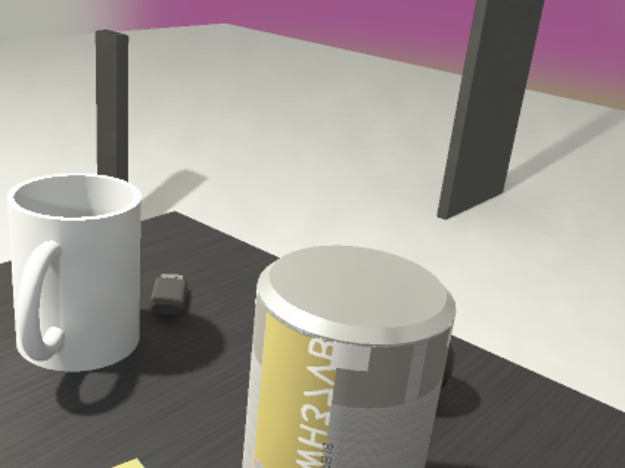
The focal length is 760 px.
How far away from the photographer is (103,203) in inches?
16.87

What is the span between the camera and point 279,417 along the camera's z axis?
0.274m

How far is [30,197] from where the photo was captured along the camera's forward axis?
1.337 feet

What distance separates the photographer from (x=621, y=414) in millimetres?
419

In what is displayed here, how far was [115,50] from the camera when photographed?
1.953 meters

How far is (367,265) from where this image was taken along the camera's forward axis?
299 millimetres

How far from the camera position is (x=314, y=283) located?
11.01 inches

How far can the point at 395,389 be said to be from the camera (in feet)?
0.860

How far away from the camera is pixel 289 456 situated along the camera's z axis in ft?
0.908
